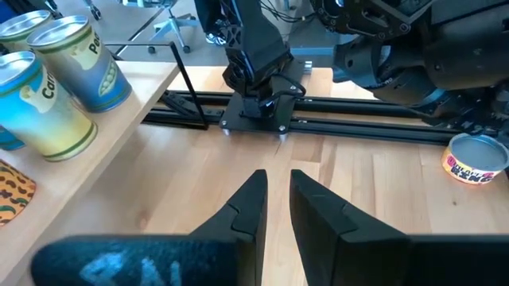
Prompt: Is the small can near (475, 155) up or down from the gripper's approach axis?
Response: down

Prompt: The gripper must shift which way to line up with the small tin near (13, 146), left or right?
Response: left

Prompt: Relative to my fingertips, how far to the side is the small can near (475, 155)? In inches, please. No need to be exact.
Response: 11in right

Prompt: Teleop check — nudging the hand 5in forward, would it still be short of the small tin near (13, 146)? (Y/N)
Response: Y

